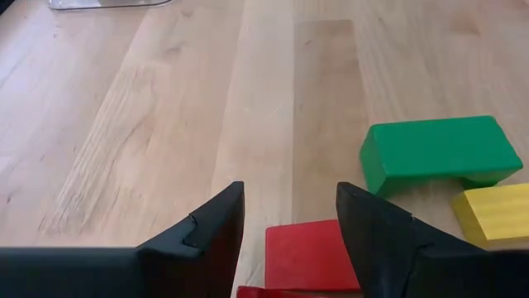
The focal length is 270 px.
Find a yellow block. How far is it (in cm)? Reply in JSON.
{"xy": [492, 210], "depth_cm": 12.2}
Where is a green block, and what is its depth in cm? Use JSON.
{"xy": [434, 153], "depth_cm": 12.3}
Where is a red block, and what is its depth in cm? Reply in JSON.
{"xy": [310, 257], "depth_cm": 12.1}
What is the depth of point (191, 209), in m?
0.148
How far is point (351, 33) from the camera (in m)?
0.214
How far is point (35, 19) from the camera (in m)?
0.261
